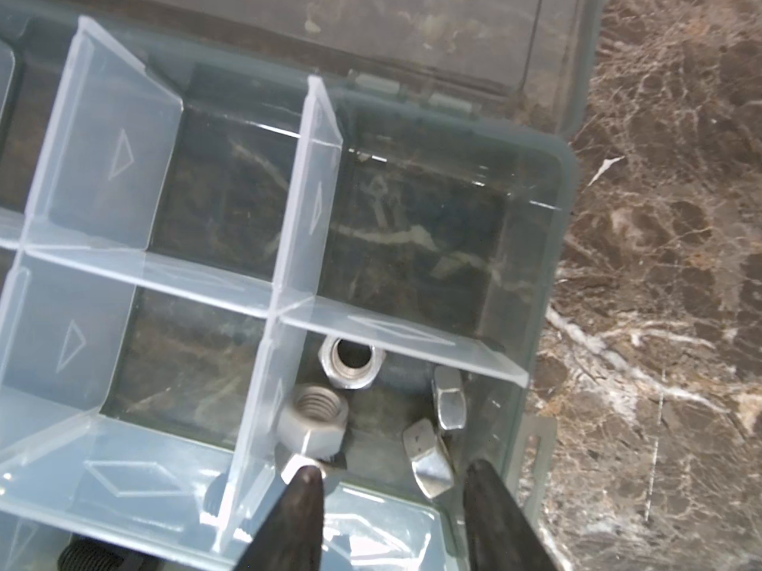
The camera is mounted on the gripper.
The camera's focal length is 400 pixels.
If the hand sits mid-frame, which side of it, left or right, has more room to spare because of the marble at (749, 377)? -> left
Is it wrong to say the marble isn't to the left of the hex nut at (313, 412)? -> no
